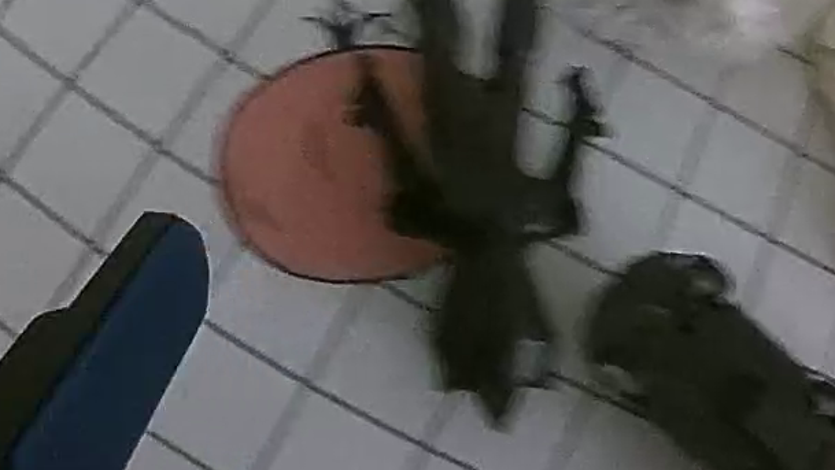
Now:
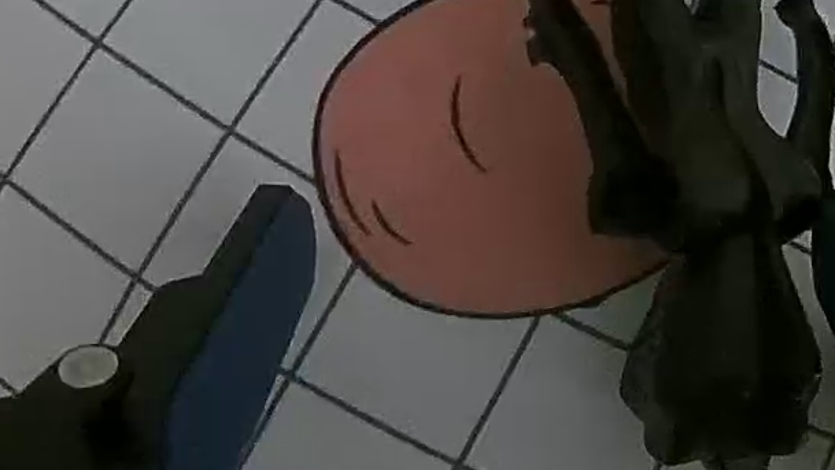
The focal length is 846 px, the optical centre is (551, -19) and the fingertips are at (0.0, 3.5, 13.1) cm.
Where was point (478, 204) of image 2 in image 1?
[328, 203]
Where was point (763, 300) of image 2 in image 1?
[502, 290]
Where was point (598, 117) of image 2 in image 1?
[394, 158]
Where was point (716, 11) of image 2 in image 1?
[500, 83]
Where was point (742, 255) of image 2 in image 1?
[495, 257]
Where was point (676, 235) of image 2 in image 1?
[449, 240]
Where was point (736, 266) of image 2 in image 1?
[490, 264]
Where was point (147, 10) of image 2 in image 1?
[104, 62]
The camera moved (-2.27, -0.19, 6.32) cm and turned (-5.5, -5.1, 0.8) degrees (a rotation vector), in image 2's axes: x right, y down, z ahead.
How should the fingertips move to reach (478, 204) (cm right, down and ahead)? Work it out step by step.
In image 1: (328, 203)
Lens distortion: too large to triangulate
Estimated depth ≈ 13.5 cm
Right of the camera = (x − centre x) × depth / focal length = (478 − 551) × 13.5 / 846 = -1.2 cm
Down from the camera = (y − centre y) × depth / focal length = (204 − (-19)) × 13.5 / 846 = 3.6 cm
From the fingertips = (right, down, depth) − fingertips = (-1.2, 3.6, 13.5) − (0.0, 3.5, 13.1) = (-1.2, 0.1, 0.4) cm
Would closing now pinch that exact spot? yes
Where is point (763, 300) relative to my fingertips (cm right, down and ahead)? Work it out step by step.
In image 1: (502, 290)
Lens distortion: too large to triangulate
Estimated depth ≈ 11.1 cm
Right of the camera ≈ 3.0 cm
Down from the camera ≈ 4.5 cm
From the fingertips = (right, down, depth) − fingertips = (3.0, 4.5, 11.1) − (0.0, 3.5, 13.1) = (3.0, 1.0, -2.0) cm
Would closing now pinch that exact spot? maybe
